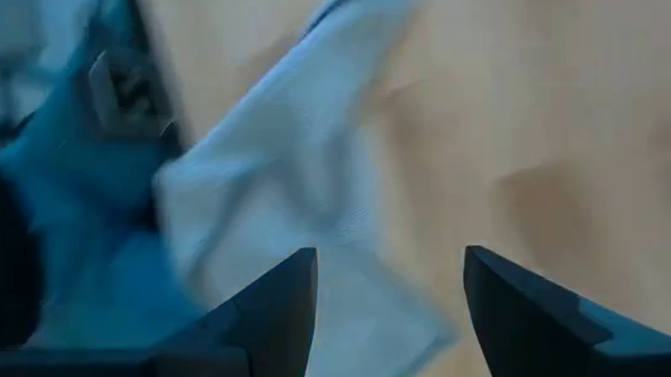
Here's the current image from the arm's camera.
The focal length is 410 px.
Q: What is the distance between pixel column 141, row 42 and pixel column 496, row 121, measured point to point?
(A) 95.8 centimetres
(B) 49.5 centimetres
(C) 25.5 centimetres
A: C
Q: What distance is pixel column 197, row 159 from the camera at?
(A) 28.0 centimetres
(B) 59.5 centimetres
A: A
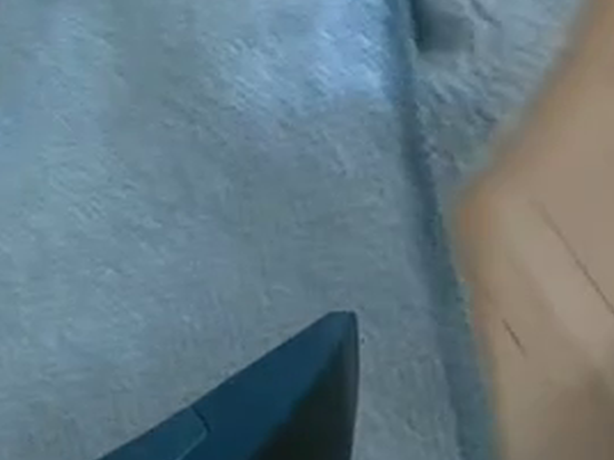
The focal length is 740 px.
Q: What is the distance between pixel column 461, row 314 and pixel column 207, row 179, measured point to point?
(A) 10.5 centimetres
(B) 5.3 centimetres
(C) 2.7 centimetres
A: B
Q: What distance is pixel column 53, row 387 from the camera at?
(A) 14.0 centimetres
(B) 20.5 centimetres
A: A
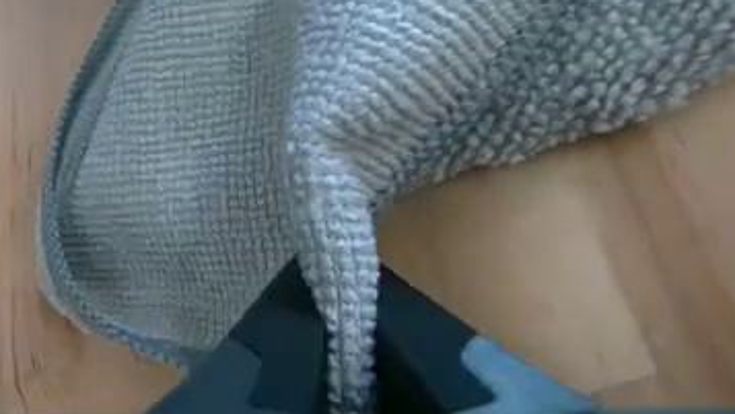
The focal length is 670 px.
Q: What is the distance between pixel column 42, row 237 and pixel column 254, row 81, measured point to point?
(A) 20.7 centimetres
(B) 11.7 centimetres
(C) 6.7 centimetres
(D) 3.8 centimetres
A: C
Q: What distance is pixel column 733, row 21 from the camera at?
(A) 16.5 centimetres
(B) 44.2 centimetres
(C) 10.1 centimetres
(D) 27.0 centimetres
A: C
